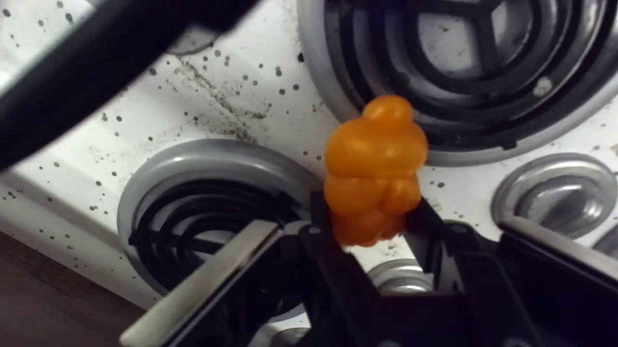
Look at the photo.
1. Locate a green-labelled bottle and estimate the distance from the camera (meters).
not visible
2. I'd like the distance from the camera to the white worktop @ x=260, y=91. Give it in meters.
0.165
3. What is the depth value of the surface at x=217, y=223 in meters?
0.190
4. Find the distance between the surface at x=285, y=79 and the surface at x=39, y=155. Give it in meters.
0.148
